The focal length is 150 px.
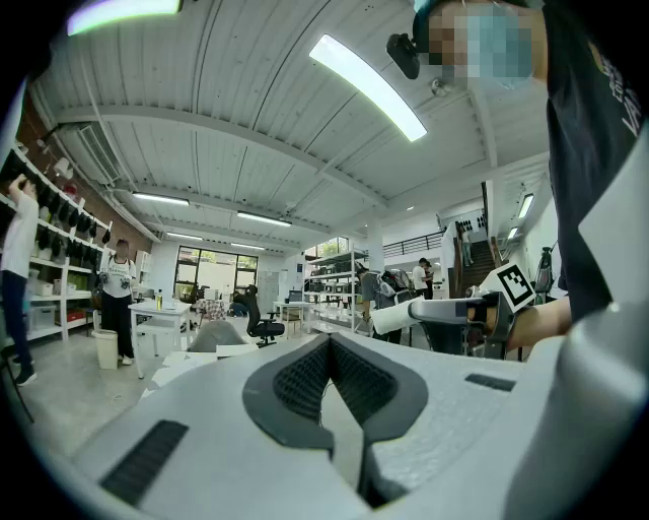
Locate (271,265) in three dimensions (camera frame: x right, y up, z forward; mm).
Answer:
(-2195, -277, 5897)

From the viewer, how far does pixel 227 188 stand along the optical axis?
260.6 centimetres

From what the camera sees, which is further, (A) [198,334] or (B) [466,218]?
(B) [466,218]

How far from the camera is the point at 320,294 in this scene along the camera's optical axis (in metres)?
3.709

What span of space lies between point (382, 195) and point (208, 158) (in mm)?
3246

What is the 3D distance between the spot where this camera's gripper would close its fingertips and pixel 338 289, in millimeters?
3455

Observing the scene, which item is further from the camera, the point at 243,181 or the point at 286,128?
the point at 243,181

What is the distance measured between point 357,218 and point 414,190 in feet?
5.003

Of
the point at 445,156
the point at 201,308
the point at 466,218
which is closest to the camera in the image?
the point at 445,156

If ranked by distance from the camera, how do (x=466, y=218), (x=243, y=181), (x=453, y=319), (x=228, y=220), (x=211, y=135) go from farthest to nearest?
1. (x=466, y=218)
2. (x=228, y=220)
3. (x=243, y=181)
4. (x=211, y=135)
5. (x=453, y=319)

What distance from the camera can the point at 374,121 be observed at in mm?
1420

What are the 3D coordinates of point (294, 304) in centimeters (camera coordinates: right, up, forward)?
(-74.2, -106.4, 345.4)

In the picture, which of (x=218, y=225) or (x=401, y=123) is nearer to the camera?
(x=401, y=123)

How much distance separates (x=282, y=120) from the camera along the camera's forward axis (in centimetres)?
141.6

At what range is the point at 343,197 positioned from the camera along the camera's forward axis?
3119 millimetres

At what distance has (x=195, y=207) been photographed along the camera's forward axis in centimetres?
311.7

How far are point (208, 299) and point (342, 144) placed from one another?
410.3cm

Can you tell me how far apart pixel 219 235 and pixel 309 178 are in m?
3.880

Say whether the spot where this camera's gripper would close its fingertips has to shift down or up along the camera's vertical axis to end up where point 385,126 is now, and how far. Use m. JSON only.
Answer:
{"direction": "up", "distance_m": 1.678}

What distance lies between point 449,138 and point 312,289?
4296 mm

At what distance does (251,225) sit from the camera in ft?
14.650

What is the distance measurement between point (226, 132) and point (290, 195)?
1792 millimetres

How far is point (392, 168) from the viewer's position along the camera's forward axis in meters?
2.180

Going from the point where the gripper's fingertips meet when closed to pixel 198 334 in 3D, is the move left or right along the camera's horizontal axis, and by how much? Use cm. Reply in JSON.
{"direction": "left", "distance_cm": 105.2}

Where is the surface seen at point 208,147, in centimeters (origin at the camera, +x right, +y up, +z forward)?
(-171.0, 160.9, 160.1)

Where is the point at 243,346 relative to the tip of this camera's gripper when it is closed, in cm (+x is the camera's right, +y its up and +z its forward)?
(-52.4, -50.0, 70.5)

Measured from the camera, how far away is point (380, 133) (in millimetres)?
1581
